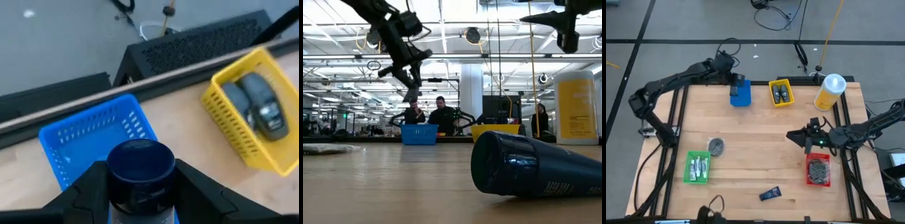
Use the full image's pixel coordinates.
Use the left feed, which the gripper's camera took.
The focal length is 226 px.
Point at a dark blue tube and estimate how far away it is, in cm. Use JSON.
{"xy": [139, 183], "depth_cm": 8.0}
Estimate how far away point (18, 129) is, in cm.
26.4
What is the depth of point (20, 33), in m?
1.223
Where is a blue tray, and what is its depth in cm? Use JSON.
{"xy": [78, 141], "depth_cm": 28.3}
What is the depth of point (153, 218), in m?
0.086
